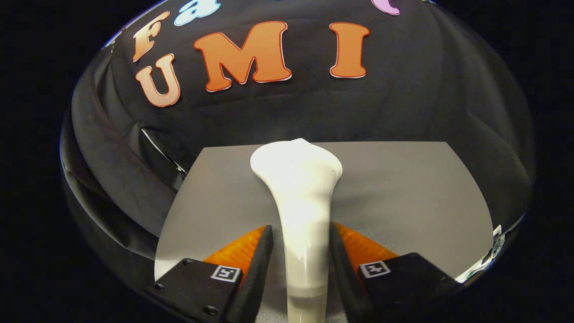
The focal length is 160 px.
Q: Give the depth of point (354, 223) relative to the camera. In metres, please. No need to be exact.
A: 0.15 metres.
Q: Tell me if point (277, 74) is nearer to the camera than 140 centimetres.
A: Yes.
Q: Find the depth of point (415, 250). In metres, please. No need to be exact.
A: 0.10 metres.
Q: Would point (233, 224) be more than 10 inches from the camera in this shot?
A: No.
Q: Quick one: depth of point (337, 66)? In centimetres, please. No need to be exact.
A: 58 centimetres.
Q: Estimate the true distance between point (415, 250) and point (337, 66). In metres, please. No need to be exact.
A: 0.78 metres.
